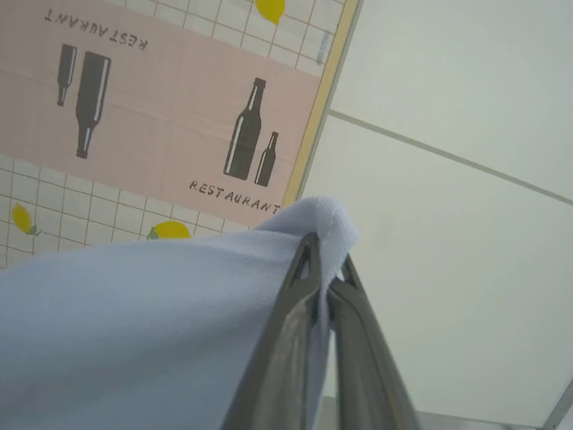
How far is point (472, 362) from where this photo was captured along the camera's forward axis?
83.8 cm

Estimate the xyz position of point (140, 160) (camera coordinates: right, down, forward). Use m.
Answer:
(-0.271, -0.101, 0.570)

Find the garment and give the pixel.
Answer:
(109,323)

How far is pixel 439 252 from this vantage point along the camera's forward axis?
0.736m

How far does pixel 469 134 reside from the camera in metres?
0.634

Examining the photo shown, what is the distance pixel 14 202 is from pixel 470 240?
3.333ft

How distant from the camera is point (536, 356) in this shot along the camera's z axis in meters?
0.843

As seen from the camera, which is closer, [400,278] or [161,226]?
[161,226]

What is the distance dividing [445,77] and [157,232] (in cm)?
68.2

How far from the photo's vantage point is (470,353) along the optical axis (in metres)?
0.828

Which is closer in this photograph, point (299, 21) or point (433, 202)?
point (299, 21)

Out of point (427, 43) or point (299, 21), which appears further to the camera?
point (427, 43)

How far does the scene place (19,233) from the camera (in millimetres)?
600

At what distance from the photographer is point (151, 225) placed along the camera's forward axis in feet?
1.967

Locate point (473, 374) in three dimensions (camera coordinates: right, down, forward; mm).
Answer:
(579, 496, 851)

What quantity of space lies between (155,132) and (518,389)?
4.189ft

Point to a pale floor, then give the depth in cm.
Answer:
[496, 209], 70.4 cm

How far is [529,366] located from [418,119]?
0.877 metres

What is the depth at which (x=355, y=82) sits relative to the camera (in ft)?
1.962
